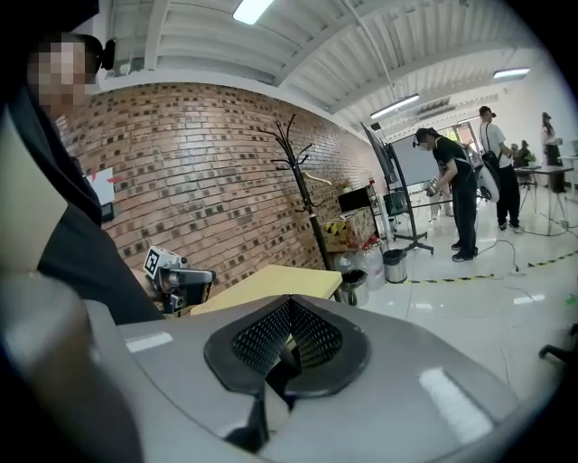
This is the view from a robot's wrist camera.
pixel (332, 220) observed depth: 140 cm
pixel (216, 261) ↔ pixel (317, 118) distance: 243 cm
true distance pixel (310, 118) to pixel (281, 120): 69 cm
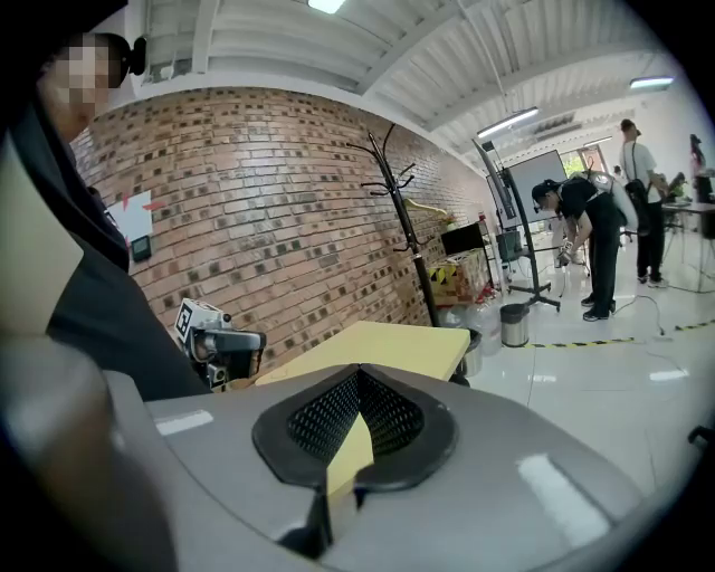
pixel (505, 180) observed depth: 119 cm
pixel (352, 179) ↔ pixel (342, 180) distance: 9 cm
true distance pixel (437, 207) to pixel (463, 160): 273 cm
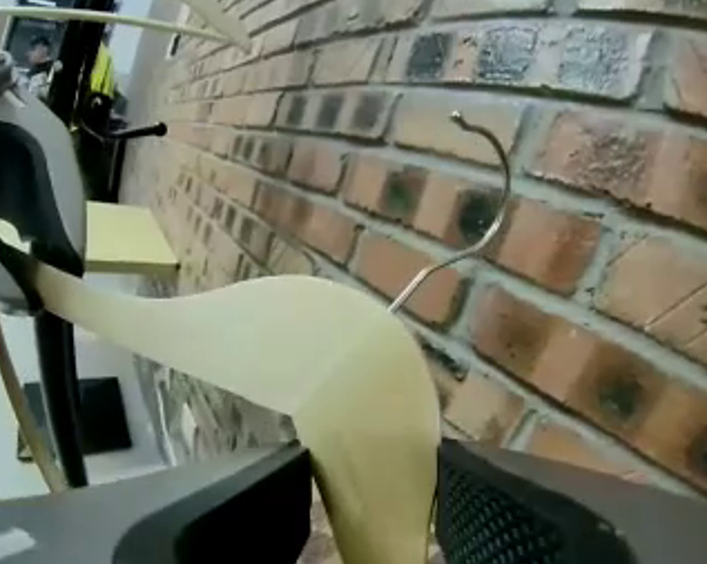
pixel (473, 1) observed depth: 21 cm
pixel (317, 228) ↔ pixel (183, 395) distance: 68 cm
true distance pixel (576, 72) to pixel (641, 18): 6 cm
